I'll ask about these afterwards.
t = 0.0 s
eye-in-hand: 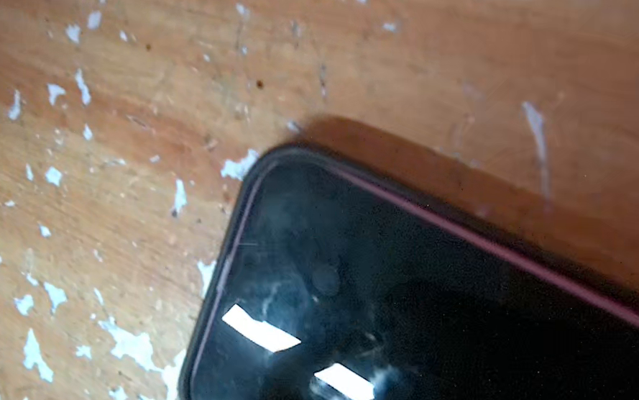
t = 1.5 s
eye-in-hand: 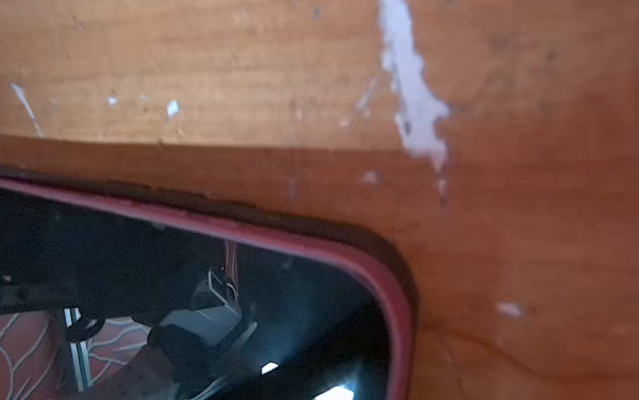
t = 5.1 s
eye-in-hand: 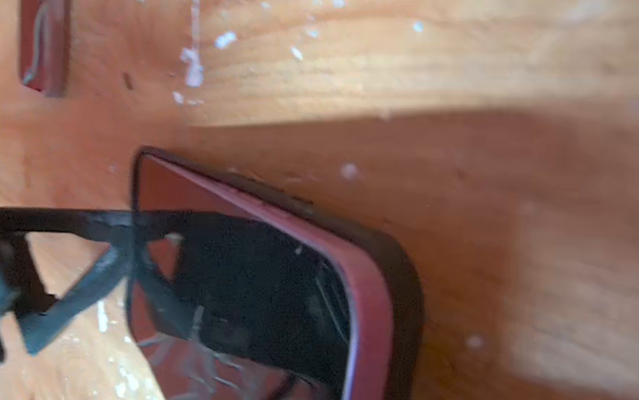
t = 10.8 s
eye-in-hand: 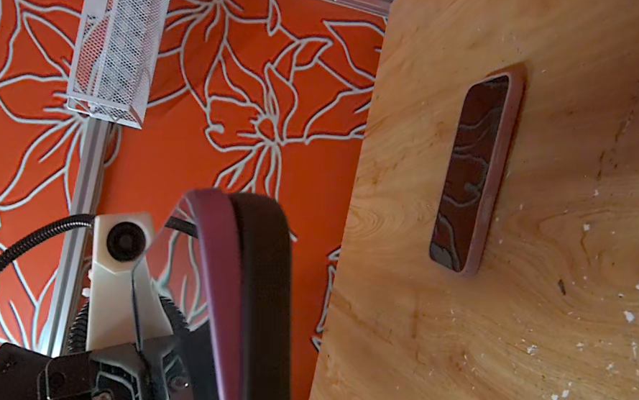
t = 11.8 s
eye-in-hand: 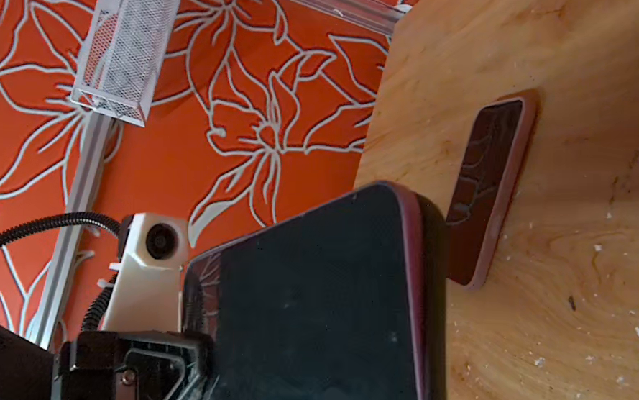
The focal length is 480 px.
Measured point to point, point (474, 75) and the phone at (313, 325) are forty-three centimetres apart.
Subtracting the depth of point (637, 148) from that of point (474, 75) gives twenty-two centimetres.
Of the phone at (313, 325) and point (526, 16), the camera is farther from point (526, 16).
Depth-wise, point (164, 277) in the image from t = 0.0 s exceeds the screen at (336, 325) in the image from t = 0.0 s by three centimetres.
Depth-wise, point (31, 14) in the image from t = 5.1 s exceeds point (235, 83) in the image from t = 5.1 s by thirteen centimetres.
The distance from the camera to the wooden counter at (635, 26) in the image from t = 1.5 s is seven centimetres.
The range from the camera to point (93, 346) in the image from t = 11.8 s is twenty-five centimetres.
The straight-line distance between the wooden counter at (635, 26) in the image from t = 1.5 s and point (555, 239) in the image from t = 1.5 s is three centimetres.
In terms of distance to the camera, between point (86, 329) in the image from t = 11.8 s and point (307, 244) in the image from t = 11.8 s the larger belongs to point (86, 329) in the image from t = 11.8 s.
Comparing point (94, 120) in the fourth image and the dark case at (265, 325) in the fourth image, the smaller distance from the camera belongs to the dark case at (265, 325) in the fourth image.
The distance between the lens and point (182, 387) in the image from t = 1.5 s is nine centimetres.
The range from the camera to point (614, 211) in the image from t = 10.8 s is twenty-seven centimetres.
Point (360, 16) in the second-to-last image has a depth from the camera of eighty-six centimetres.
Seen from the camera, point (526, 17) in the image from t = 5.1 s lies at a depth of nine centimetres.
